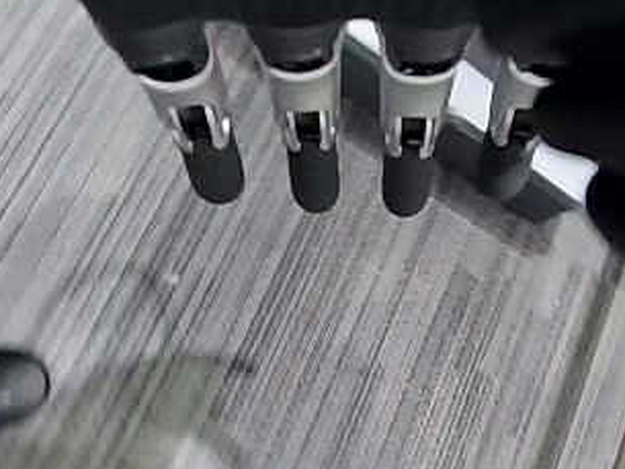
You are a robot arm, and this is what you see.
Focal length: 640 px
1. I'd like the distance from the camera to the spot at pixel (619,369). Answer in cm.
73cm
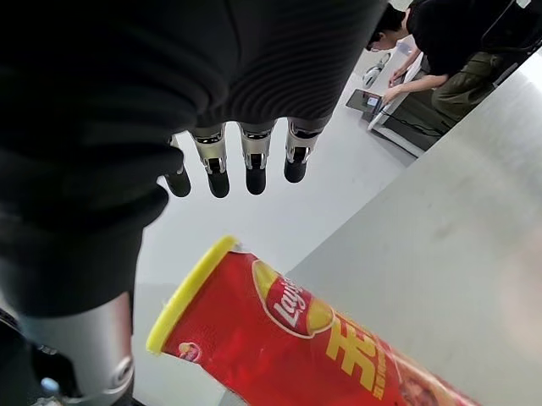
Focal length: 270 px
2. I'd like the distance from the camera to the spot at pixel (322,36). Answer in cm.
6cm
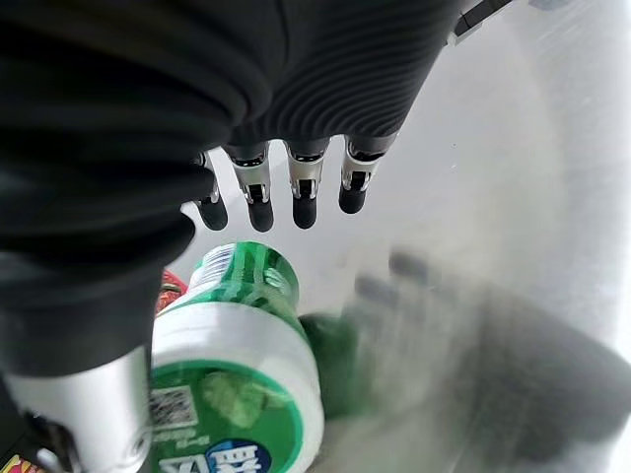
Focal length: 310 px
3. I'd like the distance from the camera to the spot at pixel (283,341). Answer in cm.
10cm
